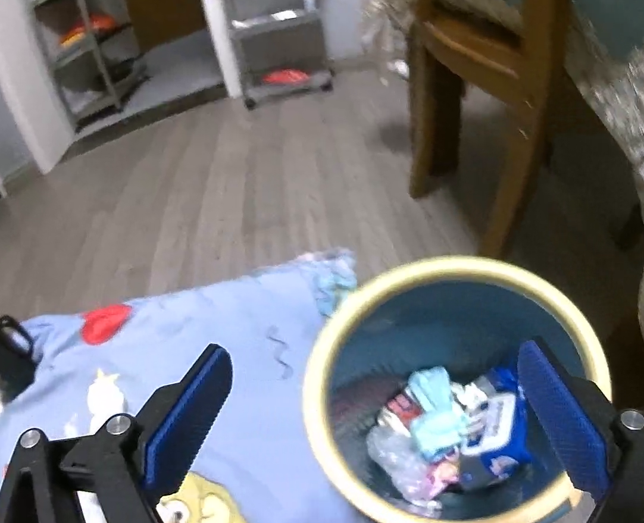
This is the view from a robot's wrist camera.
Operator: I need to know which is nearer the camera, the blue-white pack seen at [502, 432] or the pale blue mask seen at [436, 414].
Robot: blue-white pack
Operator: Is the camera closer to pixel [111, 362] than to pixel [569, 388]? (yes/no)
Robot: No.
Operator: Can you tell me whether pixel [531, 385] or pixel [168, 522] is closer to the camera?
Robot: pixel [531, 385]
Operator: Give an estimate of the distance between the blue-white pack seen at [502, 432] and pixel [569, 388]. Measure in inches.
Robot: 13.2
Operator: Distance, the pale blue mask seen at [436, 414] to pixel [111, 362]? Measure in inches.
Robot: 15.7
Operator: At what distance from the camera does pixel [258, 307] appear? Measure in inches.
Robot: 15.2
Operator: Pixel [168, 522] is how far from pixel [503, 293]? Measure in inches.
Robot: 15.7
